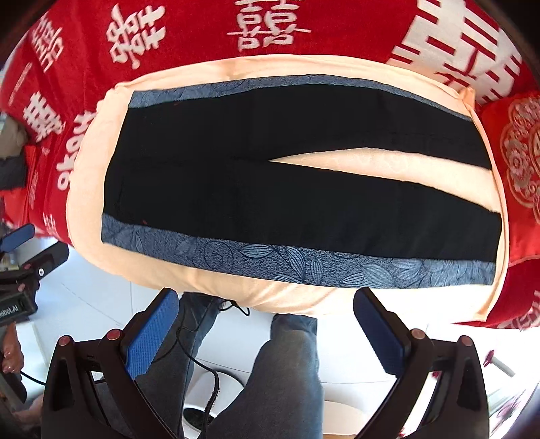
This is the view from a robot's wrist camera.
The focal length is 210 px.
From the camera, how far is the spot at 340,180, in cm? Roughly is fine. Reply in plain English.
That's 29 centimetres.
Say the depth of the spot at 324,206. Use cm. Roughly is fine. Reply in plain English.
Close to 29 centimetres.
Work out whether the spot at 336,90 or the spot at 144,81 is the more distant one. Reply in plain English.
My answer is the spot at 144,81.
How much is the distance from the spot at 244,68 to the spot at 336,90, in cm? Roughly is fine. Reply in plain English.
They're about 19 centimetres apart.
